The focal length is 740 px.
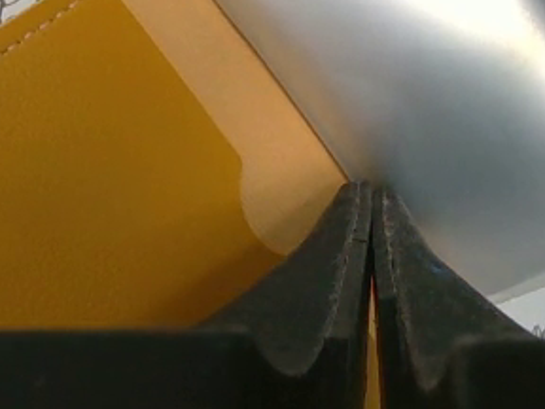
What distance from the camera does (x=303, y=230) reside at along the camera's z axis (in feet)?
0.472

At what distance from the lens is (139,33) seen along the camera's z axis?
0.126 m

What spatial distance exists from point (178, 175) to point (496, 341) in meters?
0.099

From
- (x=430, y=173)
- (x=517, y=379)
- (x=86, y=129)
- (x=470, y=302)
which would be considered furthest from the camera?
(x=430, y=173)

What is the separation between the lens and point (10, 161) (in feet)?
0.370

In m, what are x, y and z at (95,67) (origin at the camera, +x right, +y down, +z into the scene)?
(-0.028, -0.022, 0.121)

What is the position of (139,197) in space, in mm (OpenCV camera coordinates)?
(-21, -1, 124)

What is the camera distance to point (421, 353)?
70 mm

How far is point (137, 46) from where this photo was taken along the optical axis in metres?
0.126

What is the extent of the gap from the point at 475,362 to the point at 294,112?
114mm

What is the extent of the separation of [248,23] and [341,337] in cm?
7.6

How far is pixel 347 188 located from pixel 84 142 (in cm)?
4.9

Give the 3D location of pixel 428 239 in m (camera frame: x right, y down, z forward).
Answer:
(0.032, 0.007, 0.149)

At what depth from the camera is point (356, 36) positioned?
0.130 metres

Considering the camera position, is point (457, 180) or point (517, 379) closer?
point (517, 379)

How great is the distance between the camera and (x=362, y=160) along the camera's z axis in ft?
0.474

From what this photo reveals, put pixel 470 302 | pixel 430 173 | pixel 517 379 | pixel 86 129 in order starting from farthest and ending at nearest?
pixel 430 173
pixel 86 129
pixel 470 302
pixel 517 379

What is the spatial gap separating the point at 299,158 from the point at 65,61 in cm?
4.7

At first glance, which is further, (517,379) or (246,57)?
(246,57)

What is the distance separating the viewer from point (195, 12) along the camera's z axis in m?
0.133

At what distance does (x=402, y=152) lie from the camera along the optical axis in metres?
0.139

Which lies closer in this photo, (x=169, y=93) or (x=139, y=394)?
(x=139, y=394)
